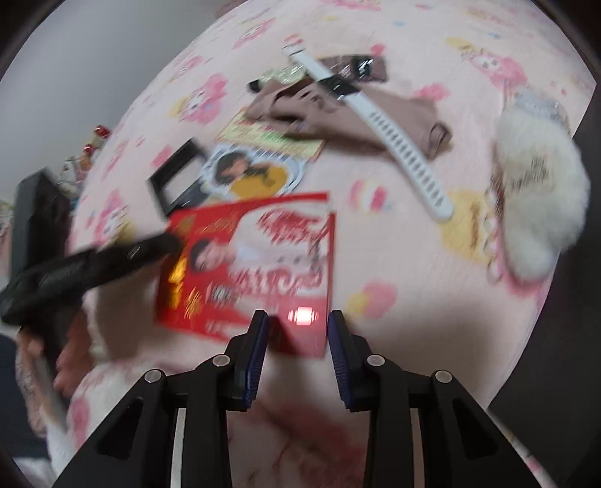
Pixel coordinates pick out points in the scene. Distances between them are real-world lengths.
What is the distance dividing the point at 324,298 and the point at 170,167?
0.205 m

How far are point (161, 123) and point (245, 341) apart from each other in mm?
311

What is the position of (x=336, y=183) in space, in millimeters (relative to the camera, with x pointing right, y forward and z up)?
(25, 141, 46)

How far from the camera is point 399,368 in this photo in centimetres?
6.6

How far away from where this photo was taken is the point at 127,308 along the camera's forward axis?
0.185m

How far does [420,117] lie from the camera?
0.375ft

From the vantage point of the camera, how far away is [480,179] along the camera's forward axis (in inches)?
4.00

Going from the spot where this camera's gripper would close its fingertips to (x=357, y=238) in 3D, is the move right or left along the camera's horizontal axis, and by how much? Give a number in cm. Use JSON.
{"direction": "right", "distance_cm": 3.2}

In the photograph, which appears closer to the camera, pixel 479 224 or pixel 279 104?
pixel 479 224

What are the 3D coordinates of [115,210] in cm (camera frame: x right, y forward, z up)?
(-22.4, 21.7, 5.8)

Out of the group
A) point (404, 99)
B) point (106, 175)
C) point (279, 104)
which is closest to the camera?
point (404, 99)

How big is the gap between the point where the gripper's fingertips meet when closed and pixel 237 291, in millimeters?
40

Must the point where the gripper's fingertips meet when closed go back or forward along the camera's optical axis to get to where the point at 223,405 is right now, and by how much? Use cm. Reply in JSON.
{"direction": "back", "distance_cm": 7.0}

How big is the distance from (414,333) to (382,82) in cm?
19.0

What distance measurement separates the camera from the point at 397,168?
126 millimetres

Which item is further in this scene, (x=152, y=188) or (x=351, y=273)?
(x=152, y=188)

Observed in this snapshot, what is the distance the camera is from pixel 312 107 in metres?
0.135

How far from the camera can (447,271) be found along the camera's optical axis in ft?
0.337

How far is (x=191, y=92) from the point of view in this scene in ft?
0.761

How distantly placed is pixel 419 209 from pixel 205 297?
141mm

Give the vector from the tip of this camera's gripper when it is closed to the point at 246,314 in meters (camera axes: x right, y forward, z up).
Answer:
(-0.030, -0.001, 0.003)

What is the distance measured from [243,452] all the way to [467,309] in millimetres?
167

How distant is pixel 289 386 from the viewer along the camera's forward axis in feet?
0.391

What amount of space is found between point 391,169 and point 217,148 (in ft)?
0.483

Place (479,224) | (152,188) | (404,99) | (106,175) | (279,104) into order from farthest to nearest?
(106,175), (152,188), (279,104), (404,99), (479,224)

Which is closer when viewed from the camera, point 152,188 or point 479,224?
point 479,224

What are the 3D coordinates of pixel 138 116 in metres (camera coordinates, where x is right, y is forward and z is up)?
(-0.312, 0.311, 0.275)
